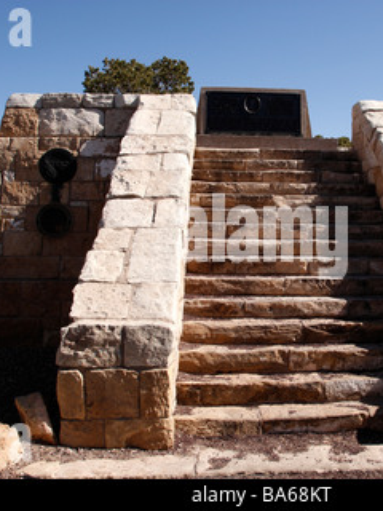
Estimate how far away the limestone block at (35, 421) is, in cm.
319.3
